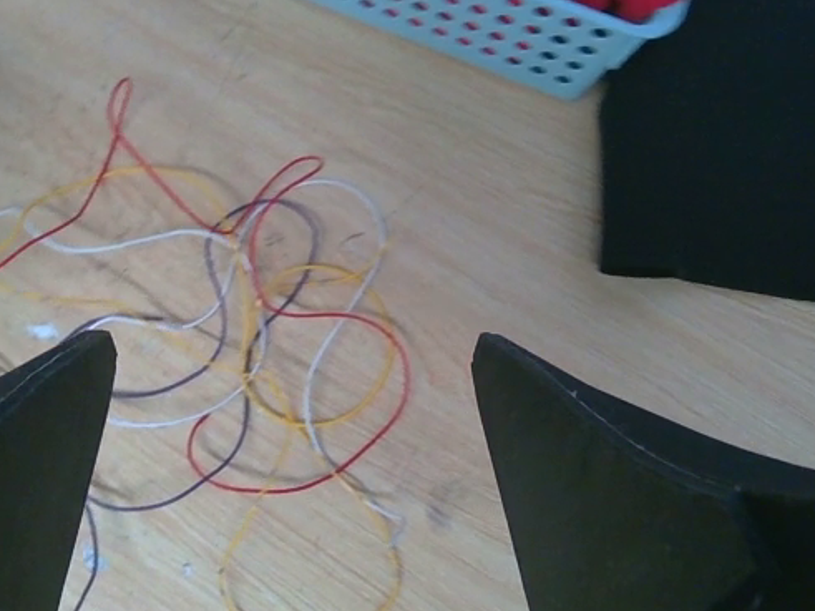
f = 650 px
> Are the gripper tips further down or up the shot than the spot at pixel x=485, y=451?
Up
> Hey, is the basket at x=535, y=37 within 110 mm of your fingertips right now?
No
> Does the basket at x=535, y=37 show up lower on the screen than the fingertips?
No
